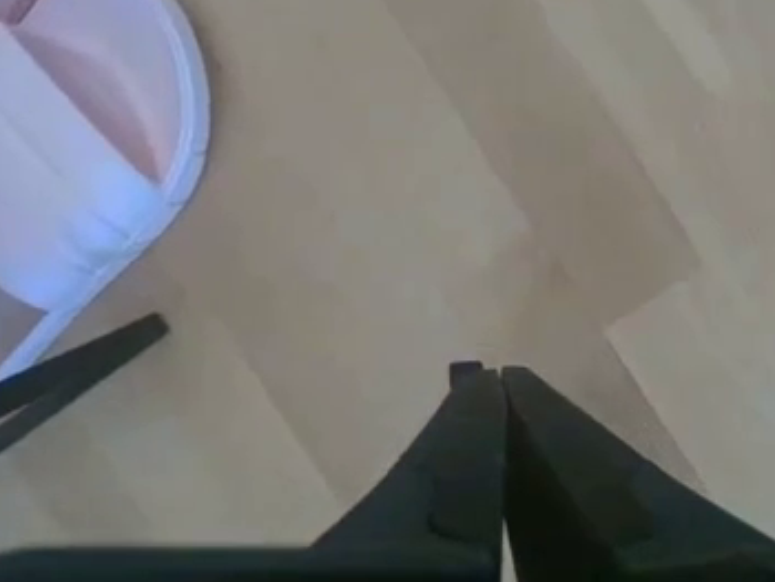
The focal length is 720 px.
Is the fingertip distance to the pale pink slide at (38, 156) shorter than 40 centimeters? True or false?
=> True
